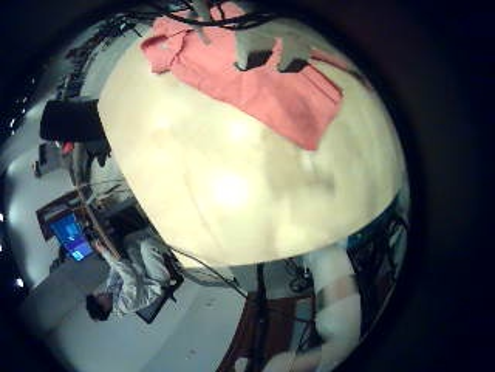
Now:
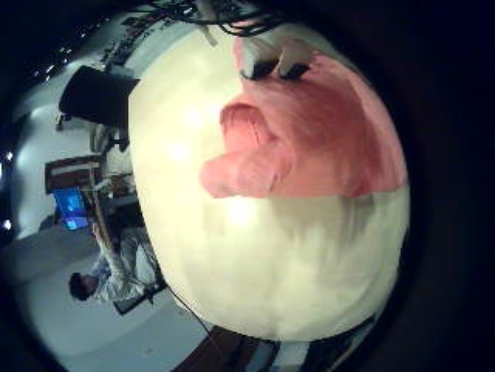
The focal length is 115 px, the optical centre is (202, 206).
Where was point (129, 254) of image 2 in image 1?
[137, 258]
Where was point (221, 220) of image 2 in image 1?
[173, 128]
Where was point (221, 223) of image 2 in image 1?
[174, 130]
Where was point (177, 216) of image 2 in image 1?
[148, 152]
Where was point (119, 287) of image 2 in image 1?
[134, 293]
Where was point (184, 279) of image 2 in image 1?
[174, 216]
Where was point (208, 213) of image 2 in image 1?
[164, 130]
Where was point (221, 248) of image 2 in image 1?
[182, 149]
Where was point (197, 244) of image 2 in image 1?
[167, 161]
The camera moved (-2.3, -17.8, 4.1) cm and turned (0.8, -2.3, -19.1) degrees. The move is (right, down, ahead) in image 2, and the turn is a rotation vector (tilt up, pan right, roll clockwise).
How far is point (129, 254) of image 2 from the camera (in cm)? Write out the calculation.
Same point in image 1: (137, 258)
Lens distortion: too large to triangulate
Depth by eye ~ 100.6 cm
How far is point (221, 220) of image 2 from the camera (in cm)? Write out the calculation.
Same point in image 1: (173, 128)
Lens distortion: too large to triangulate
Depth by eye ~ 15.8 cm
